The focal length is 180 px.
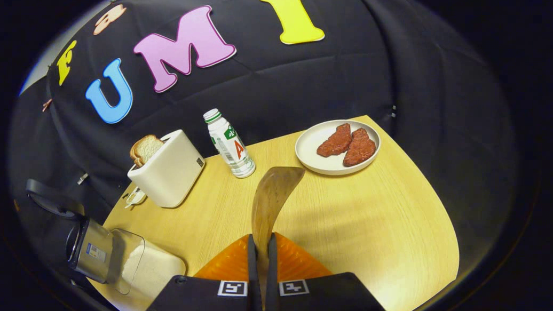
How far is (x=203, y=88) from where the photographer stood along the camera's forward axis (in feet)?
1.753

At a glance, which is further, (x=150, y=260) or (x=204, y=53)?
(x=204, y=53)

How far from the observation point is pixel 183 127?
615mm

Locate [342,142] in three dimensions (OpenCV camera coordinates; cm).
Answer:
(15.6, -3.4, 38.1)

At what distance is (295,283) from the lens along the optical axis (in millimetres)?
60

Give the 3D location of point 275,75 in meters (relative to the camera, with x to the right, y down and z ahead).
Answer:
(0.003, -0.311, 0.533)

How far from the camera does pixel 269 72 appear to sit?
0.525 meters

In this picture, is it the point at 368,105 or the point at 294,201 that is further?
the point at 368,105

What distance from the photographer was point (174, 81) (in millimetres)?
501

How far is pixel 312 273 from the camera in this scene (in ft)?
0.241

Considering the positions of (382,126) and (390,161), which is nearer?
(390,161)

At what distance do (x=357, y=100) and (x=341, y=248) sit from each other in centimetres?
61.3

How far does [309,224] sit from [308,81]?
1.704 ft

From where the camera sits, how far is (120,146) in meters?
0.606

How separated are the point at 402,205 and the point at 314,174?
0.195 metres

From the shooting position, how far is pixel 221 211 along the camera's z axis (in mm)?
349

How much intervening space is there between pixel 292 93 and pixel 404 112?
517 millimetres
